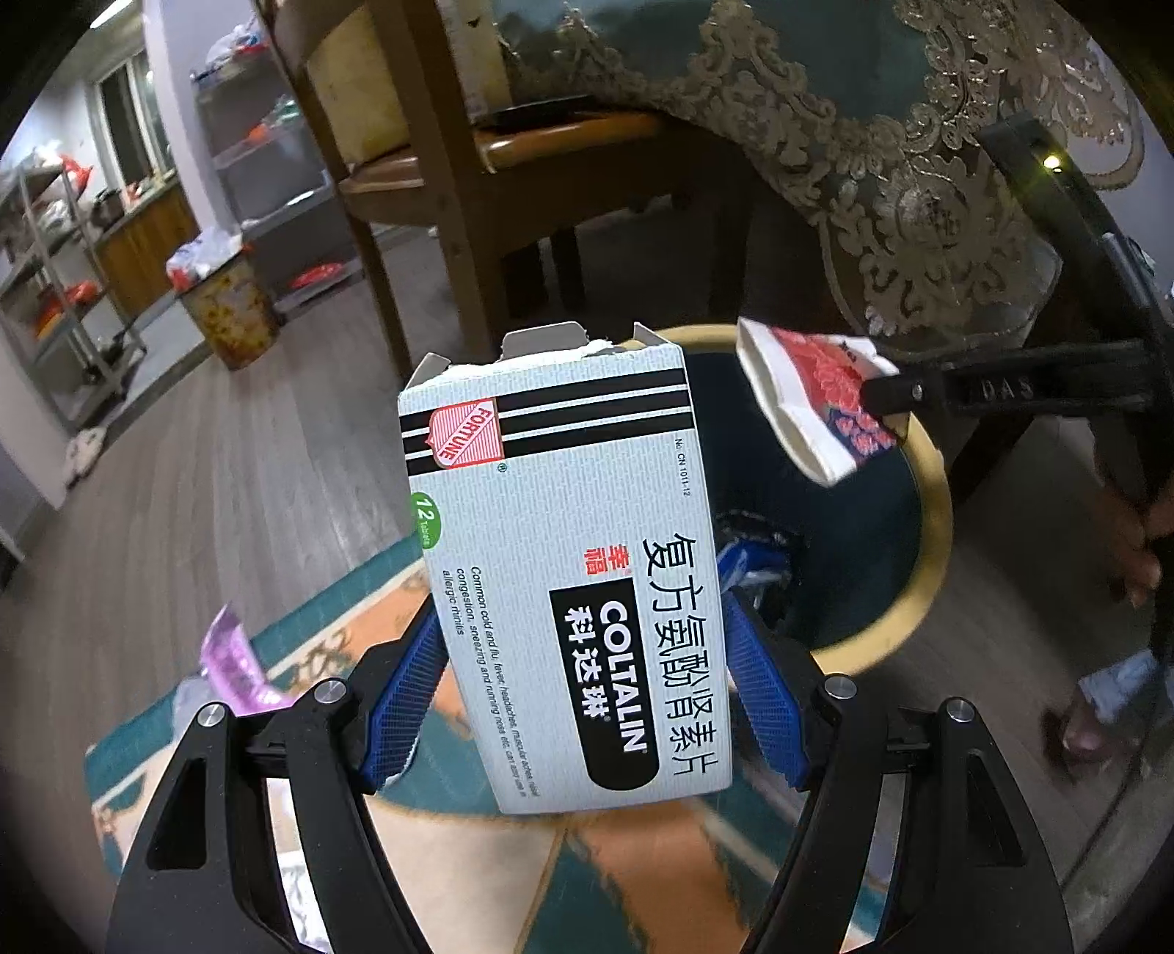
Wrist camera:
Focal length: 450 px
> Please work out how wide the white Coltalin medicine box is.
about 6.7 centimetres
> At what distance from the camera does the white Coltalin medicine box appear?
about 10.0 centimetres
